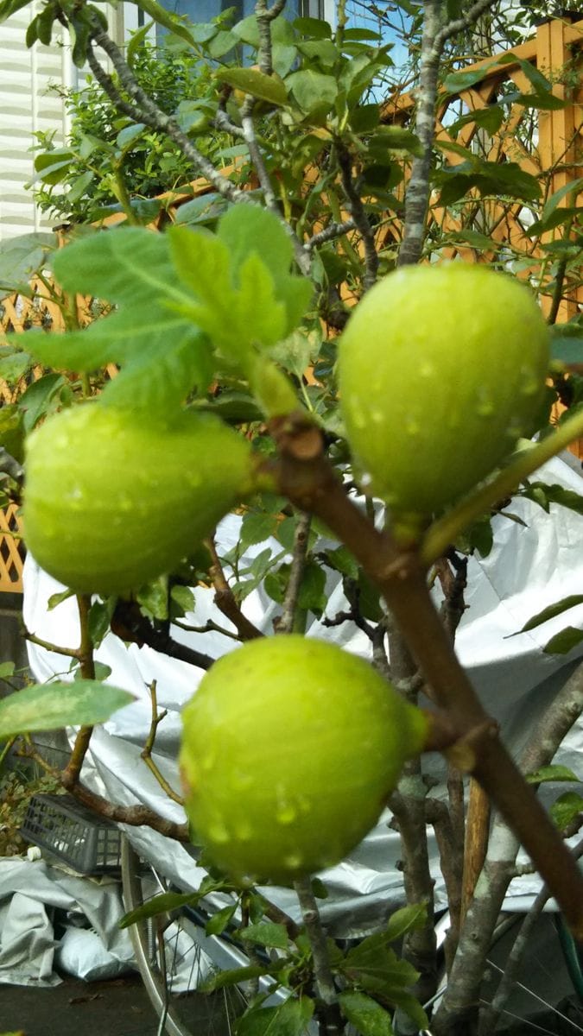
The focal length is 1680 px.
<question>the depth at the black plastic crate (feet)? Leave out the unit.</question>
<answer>11.1</answer>
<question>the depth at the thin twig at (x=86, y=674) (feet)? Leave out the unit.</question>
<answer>3.8</answer>
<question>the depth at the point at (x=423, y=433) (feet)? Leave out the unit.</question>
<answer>2.1</answer>
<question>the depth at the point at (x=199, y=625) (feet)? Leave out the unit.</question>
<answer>9.1</answer>
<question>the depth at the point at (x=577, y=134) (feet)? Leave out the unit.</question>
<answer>9.0</answer>
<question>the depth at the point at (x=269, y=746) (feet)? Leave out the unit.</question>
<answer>2.1</answer>
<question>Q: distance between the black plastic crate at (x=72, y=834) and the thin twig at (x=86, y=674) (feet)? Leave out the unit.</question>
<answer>7.6</answer>
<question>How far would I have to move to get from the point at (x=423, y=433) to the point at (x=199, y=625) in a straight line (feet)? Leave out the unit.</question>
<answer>7.1</answer>
